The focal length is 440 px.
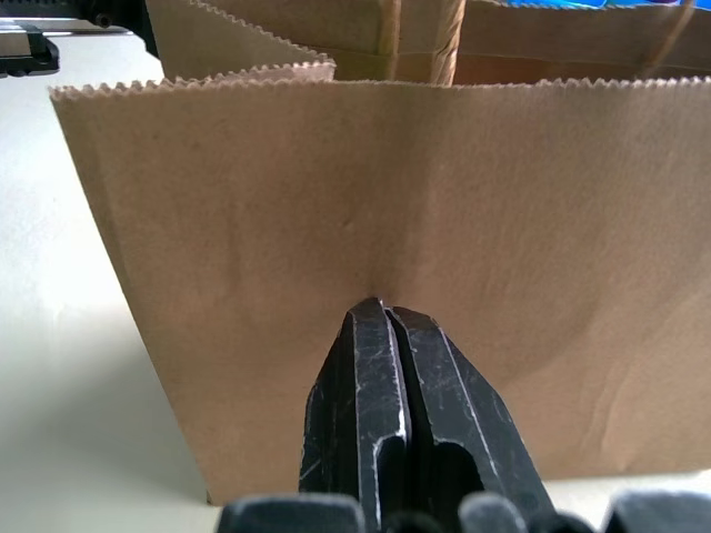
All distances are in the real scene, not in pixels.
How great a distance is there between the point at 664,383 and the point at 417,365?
10.7 cm

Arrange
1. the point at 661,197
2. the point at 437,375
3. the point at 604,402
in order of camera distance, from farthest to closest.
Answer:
the point at 604,402
the point at 661,197
the point at 437,375

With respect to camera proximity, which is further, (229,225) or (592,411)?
(592,411)

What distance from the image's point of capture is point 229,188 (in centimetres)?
7.9

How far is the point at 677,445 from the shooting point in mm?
154

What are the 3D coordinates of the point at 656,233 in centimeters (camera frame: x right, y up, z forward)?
(6.9, 0.7, 9.8)

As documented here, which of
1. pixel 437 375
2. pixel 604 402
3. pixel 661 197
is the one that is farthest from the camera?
pixel 604 402

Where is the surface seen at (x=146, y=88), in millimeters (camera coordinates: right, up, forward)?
(-33, 29, 70)

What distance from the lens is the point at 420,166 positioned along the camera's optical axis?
8.2cm

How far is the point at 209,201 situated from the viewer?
0.08 m

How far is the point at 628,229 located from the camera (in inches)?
3.80

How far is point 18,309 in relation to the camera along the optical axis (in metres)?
0.21

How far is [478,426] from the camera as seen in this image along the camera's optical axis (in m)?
0.06

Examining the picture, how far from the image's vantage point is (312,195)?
3.26 inches

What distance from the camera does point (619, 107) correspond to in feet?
0.26

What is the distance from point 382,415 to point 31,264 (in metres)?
0.24

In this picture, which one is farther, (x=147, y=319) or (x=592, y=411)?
(x=592, y=411)

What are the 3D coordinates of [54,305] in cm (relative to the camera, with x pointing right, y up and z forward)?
(-14.2, -1.9, 21.0)

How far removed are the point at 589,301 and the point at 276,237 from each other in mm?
77

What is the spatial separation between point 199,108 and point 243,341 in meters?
0.05

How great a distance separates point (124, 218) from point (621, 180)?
98 millimetres

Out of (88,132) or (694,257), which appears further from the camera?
(694,257)
